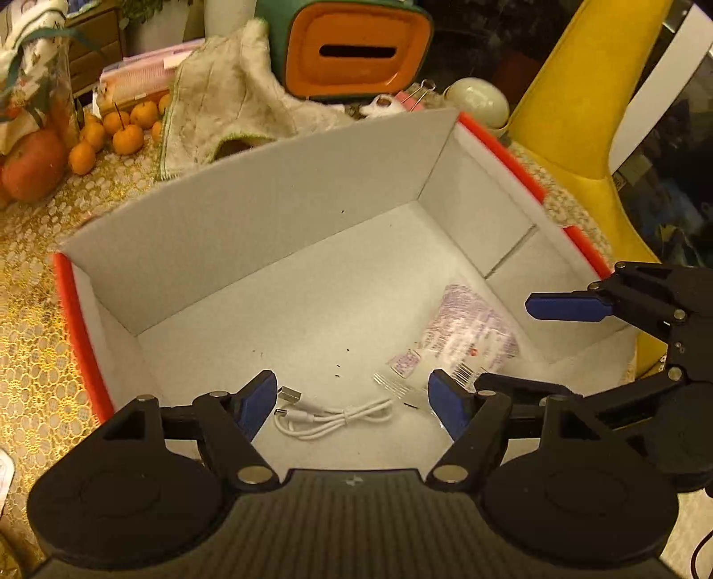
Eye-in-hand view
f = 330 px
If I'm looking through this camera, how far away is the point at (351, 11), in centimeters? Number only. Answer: 25.2
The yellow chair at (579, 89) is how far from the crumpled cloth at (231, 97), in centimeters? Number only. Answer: 46.9
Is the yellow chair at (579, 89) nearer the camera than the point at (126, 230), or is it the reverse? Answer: point at (126, 230)
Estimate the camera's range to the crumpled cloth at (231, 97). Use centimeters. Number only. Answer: 30.1
